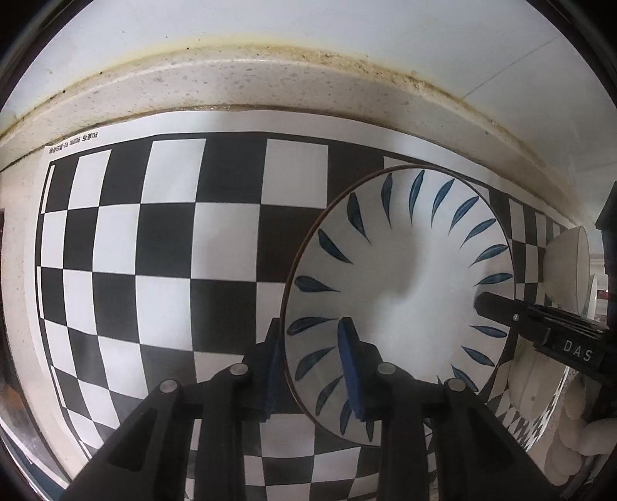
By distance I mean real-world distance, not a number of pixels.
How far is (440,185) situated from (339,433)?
17.2cm

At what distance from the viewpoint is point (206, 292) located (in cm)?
13.9

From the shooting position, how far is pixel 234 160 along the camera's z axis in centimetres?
14.0

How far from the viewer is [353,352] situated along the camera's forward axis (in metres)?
0.092

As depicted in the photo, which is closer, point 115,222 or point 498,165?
point 115,222

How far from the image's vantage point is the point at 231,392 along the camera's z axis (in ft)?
0.215

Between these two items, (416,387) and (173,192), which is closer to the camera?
(416,387)

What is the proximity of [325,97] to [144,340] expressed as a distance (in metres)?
0.214

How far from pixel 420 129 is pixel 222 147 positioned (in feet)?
0.522

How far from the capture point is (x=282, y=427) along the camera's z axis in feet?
0.455

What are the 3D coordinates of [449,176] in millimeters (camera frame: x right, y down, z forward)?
(92, -57, 131)

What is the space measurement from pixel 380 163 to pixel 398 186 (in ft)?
0.123

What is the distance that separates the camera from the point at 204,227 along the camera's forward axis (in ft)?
0.450

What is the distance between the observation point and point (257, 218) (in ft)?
0.472

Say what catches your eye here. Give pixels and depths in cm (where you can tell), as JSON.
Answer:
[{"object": "white bowl", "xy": [567, 270]}, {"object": "speckled pale tabletop", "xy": [231, 85], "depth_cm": 12.4}, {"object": "black-and-white checkered paper mat", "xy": [162, 247], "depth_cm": 13.3}]

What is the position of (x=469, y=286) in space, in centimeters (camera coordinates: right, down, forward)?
(12.7, 2.0, 15.8)

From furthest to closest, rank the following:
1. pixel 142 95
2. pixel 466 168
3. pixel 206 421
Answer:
pixel 466 168 > pixel 142 95 > pixel 206 421

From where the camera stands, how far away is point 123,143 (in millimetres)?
122
